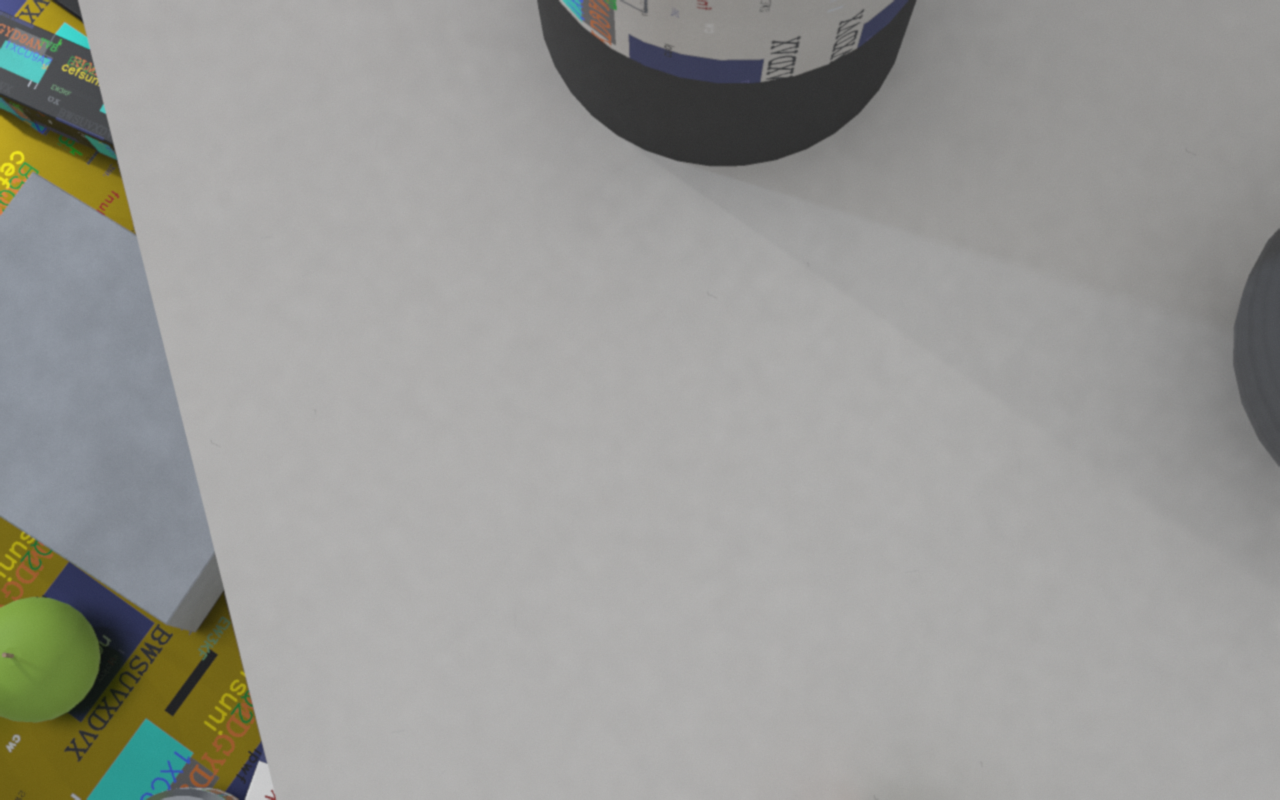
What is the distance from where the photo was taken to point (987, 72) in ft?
1.04

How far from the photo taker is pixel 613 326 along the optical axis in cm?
30.5

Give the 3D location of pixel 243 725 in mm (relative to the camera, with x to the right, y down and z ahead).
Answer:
(-228, 188, 901)

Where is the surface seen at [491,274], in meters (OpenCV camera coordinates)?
(-0.029, -0.025, 0.308)

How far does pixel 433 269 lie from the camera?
0.31 m

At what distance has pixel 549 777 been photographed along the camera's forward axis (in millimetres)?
286

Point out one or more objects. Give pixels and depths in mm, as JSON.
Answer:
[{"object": "box", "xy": [95, 410], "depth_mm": 886}]

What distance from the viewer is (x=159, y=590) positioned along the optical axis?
86.3cm

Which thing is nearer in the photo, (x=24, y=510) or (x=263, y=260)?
(x=263, y=260)

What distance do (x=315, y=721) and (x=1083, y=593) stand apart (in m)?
0.14

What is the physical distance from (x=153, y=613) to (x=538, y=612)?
24.57 inches

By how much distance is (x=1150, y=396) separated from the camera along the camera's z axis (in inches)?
11.85

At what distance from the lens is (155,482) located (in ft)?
2.88

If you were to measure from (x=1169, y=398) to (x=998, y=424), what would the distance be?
0.03 metres

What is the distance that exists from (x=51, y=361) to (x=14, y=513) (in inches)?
3.48

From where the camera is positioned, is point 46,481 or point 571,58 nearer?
point 571,58

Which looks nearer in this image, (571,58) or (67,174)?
(571,58)

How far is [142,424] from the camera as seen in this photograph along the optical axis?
88.4 cm
